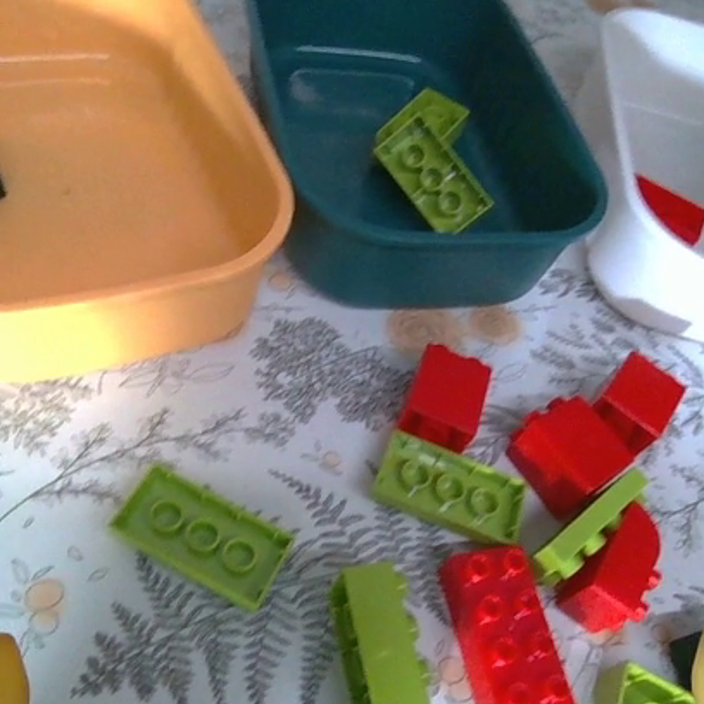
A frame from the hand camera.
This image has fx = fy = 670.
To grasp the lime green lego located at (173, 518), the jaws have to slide left.
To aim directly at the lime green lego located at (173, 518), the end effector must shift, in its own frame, down.
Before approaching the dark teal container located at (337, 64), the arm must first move 0.009m to the left and 0.088m up.
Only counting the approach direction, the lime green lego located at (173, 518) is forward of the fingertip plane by 0.147m.
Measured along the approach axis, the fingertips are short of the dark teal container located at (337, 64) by 0.431m.
